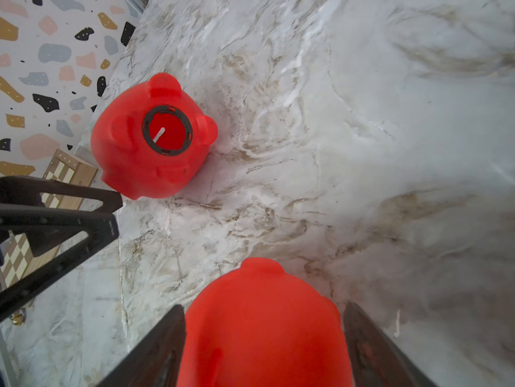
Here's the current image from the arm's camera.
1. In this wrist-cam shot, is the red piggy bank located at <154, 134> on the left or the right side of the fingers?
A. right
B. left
B
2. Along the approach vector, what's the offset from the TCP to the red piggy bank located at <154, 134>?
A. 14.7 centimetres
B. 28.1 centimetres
A
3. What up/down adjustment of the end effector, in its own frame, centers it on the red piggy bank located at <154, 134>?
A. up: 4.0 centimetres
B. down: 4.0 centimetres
A
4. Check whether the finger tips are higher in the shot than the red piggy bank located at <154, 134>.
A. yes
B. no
B
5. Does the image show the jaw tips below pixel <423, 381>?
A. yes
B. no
B
